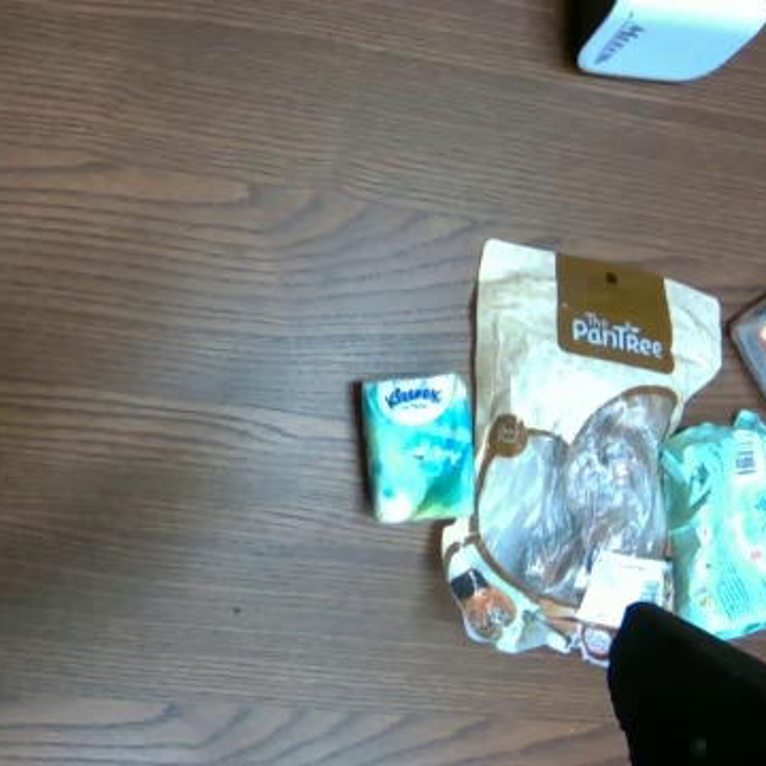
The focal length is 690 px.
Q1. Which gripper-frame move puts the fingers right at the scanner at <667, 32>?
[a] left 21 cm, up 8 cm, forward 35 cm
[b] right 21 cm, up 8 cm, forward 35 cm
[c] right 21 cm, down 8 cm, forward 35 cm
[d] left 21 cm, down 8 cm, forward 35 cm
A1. [b] right 21 cm, up 8 cm, forward 35 cm

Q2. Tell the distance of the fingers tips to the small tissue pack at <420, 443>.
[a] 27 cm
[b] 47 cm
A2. [a] 27 cm

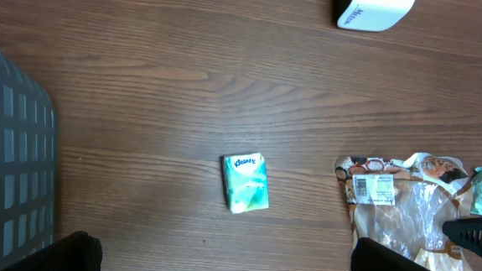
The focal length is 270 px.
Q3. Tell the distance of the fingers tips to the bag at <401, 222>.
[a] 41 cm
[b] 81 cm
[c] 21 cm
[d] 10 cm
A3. [a] 41 cm

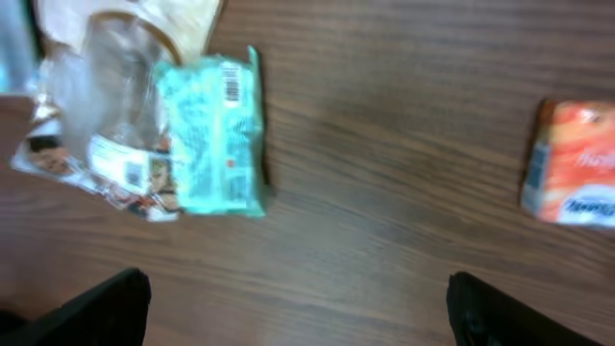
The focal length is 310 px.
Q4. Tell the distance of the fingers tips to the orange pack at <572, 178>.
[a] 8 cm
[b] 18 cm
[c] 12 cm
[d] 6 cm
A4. [b] 18 cm

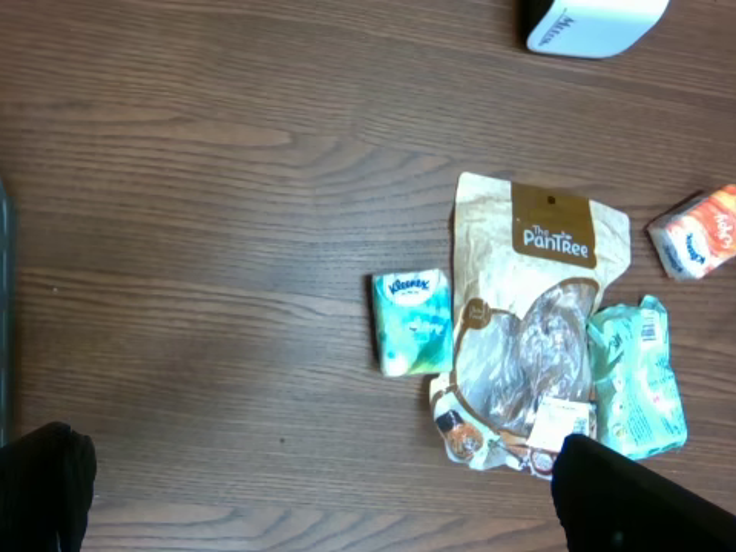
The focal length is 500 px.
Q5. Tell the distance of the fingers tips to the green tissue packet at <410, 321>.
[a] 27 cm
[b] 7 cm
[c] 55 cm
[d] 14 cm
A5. [a] 27 cm

